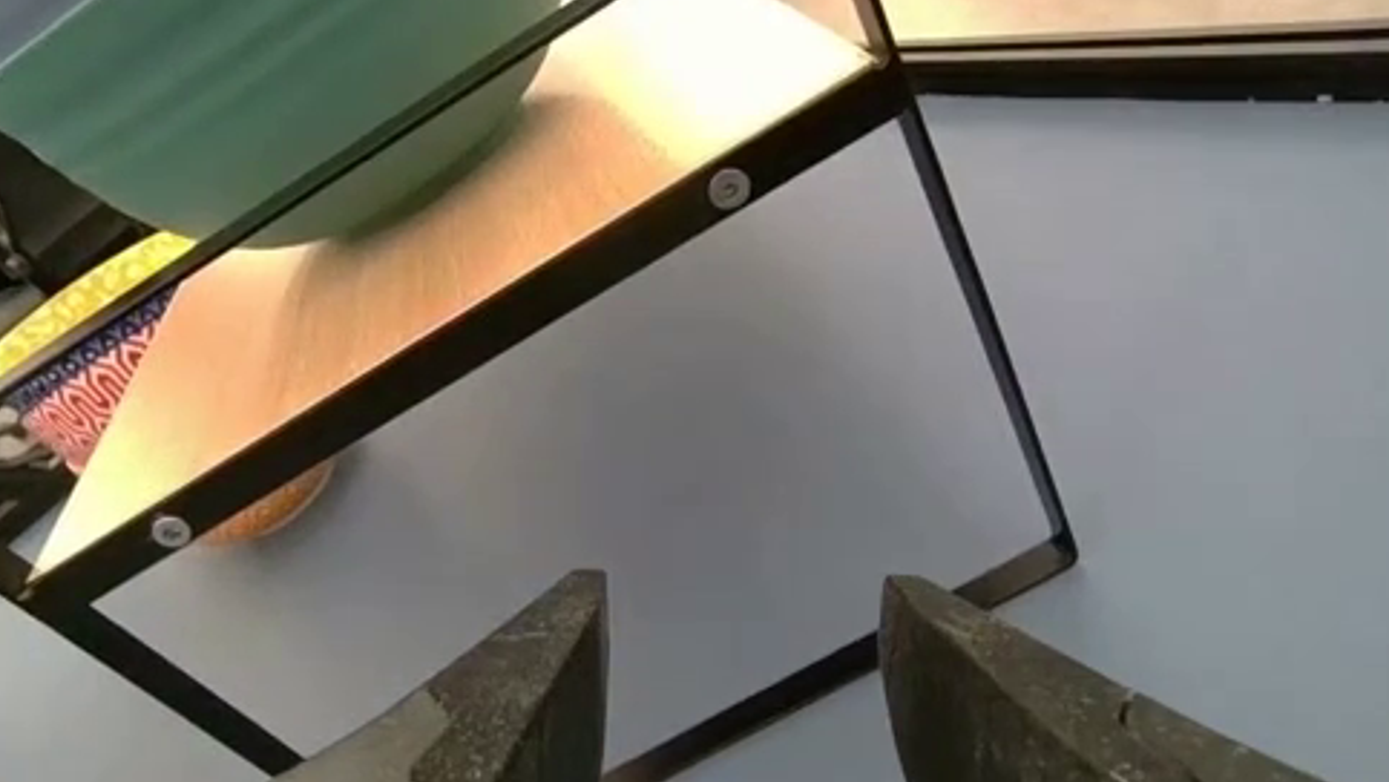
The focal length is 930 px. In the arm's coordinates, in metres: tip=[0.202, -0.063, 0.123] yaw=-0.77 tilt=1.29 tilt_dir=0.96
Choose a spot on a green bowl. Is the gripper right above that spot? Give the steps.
Green bowl: at (263, 41)
Going straight down, the gripper lands: below the picture
Offset right in the picture ≈ -0.062 m
Offset up in the picture ≈ 0.114 m
Picture right, in the arm's axes = (cos(yaw), sin(yaw)) = (cos(-0.77), sin(-0.77)) = (0.718, -0.696)
Picture up, in the arm's axes = (-sin(yaw), cos(yaw)) = (0.696, 0.718)
Move = offset right × picture right + offset up × picture up = -0.062 × (0.718, -0.696) + 0.114 × (0.696, 0.718) = (0.035, 0.125) m
New position = tip + move = (0.202, -0.063) + (0.035, 0.125) = (0.237, 0.062) m
Length of the move = √(0.035² + 0.125²) = 0.130 m
Lined up (within 0.02 m)? 0.130 ≥ 0.02, so no
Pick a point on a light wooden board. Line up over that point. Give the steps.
Light wooden board: at (697, 61)
Going straight down, the gripper lands: below the picture
Offset right in the picture ≈ 0.005 m
Offset up in the picture ≈ 0.154 m
Picture right, in the arm's axes = (cos(yaw), sin(yaw)) = (cos(-0.77), sin(-0.77)) = (0.718, -0.696)
Picture up, in the arm's axes = (-sin(yaw), cos(yaw)) = (0.696, 0.718)
Move = offset right × picture right + offset up × picture up = 0.005 × (0.718, -0.696) + 0.154 × (0.696, 0.718) = (0.111, 0.107) m
New position = tip + move = (0.202, -0.063) + (0.111, 0.107) = (0.313, 0.044) m
Length of the move = √(0.111² + 0.107²) = 0.154 m
Lined up already (within 0.02 m)? 0.154 ≥ 0.02, so no
